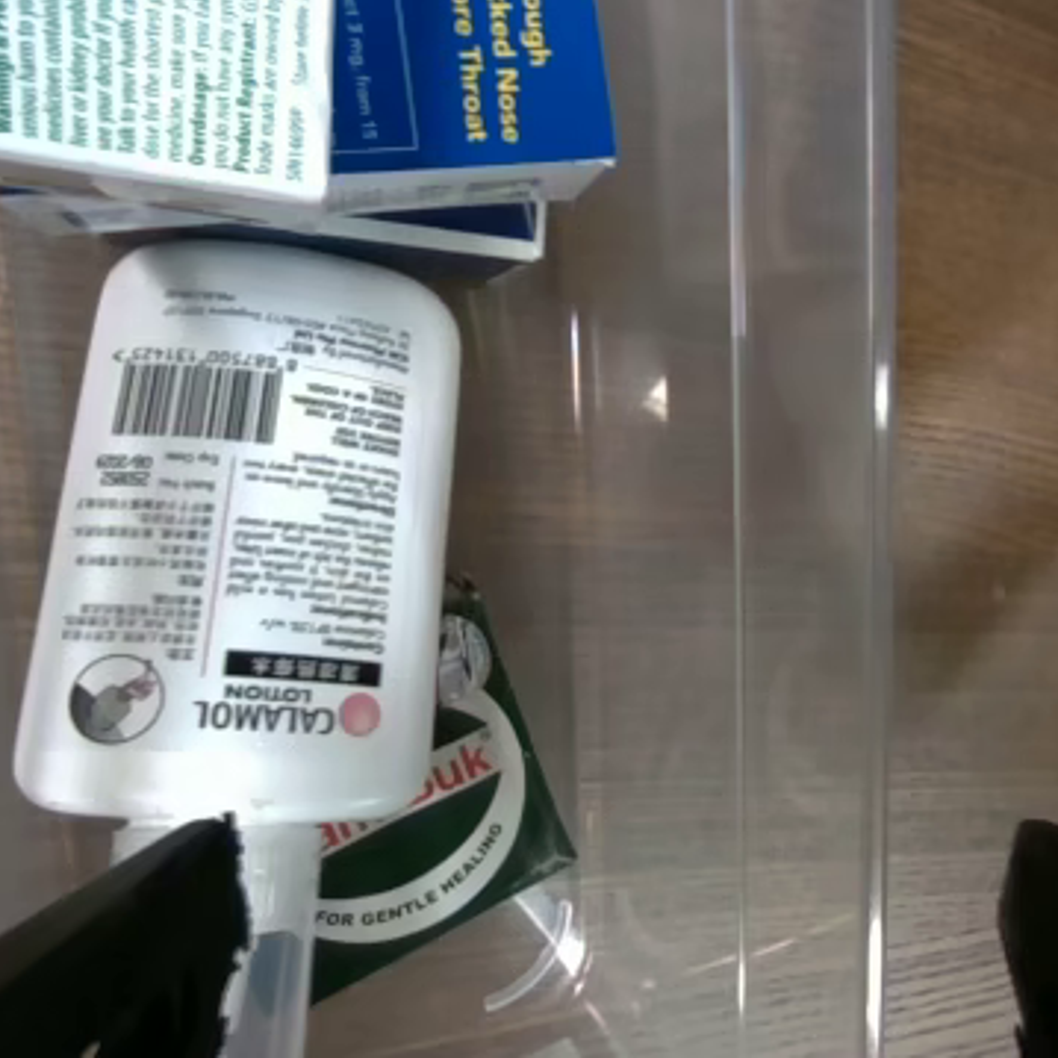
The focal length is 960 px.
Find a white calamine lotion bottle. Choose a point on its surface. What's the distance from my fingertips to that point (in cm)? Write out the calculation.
Where the fingertips would meet: pixel (621, 868), depth ≈ 9.5 cm
White calamine lotion bottle: pixel (246, 529), depth ≈ 15.0 cm
Forward = object depth - fingertip depth = 15.0 - 9.5 = 5.5 cm
Right of the fingertips ≈ -5.9 cm
Down from the fingertips ≈ -3.4 cm
Distance = √(forward² + right² + down²) = √(5.5² + (-5.9)² + (-3.4)²) = 8.8 cm
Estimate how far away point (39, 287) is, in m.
0.178
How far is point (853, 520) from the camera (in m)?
0.258
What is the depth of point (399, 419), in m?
0.166
